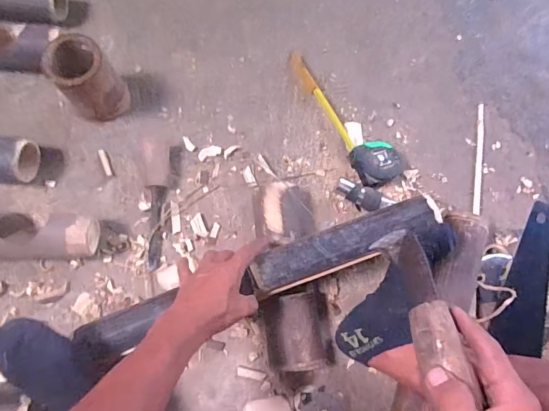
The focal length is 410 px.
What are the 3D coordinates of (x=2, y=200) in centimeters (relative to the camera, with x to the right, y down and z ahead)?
(-42.0, -0.8, 67.0)

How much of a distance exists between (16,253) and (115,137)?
0.757ft

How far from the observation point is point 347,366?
618mm

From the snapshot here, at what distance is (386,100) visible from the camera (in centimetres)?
77.8

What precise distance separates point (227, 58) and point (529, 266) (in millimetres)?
645

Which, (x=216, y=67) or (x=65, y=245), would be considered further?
(x=216, y=67)

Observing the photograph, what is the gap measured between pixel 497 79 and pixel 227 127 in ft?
1.845

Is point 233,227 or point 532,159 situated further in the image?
point 532,159

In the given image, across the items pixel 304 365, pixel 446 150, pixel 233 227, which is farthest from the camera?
pixel 446 150

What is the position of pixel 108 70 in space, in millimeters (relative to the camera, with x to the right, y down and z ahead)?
(-256, -209, 654)

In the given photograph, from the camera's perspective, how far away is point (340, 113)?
756 millimetres

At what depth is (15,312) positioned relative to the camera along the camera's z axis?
61.8 centimetres

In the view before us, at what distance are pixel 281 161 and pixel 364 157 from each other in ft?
0.473

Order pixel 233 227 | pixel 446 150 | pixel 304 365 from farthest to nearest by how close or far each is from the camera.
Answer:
pixel 446 150, pixel 233 227, pixel 304 365

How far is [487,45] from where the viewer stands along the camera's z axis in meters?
0.834

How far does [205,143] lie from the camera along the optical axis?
717mm

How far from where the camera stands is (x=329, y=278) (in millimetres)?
653

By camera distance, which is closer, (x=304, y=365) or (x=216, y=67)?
(x=304, y=365)

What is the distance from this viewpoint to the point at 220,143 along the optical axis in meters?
0.719

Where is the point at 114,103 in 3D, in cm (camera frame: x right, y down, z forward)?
(-25.5, -16.3, 67.6)

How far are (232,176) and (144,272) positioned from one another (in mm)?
208

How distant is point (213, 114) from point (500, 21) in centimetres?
65.9

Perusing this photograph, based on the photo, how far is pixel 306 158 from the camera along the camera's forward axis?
0.725 metres
